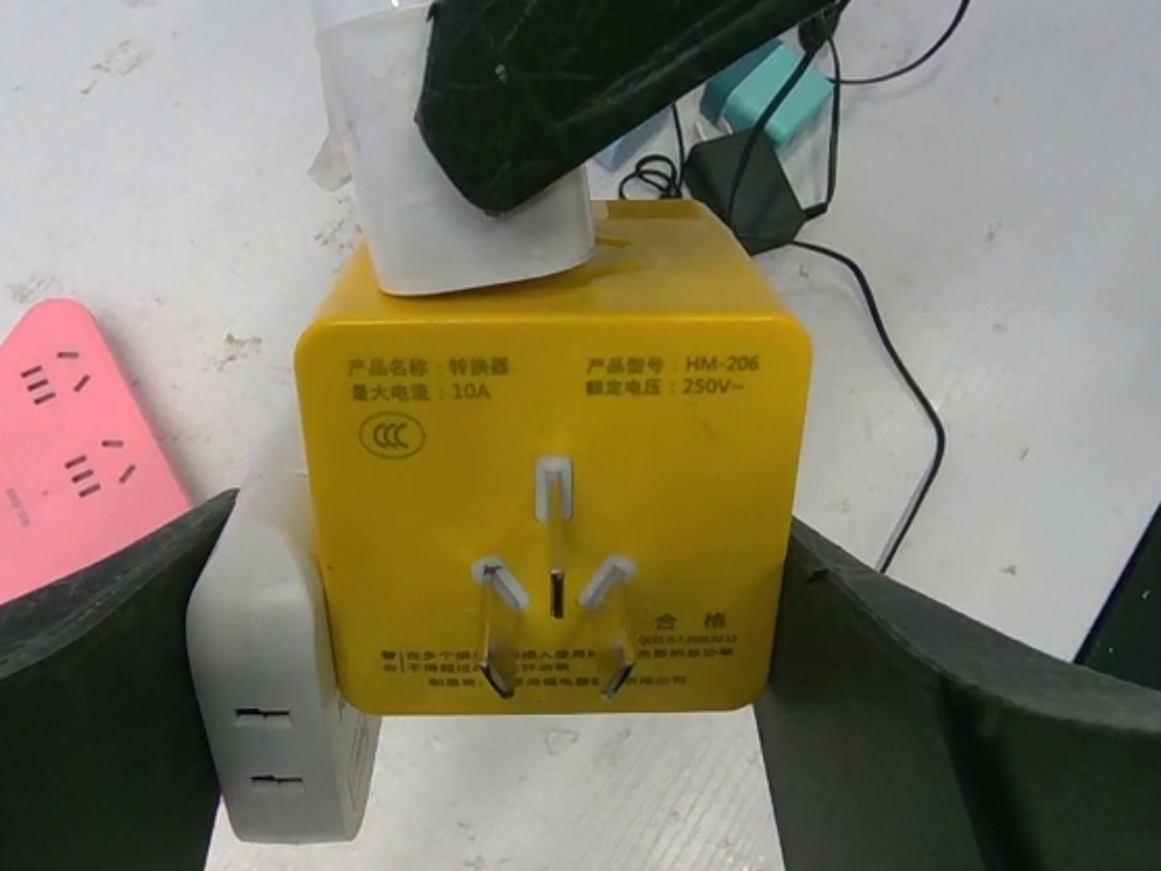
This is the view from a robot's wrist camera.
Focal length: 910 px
From the image, the width of the yellow cube adapter @ column 553, row 419 is estimated at 5.6 cm.
The pink triangular power strip @ column 38, row 482 is at a depth of 32.9 cm.
The image puts the yellow cube adapter @ column 553, row 419 at a depth of 10.0 cm.
The straight-line distance between the yellow cube adapter @ column 553, row 419 and the pink triangular power strip @ column 38, row 482 is 29.4 cm.
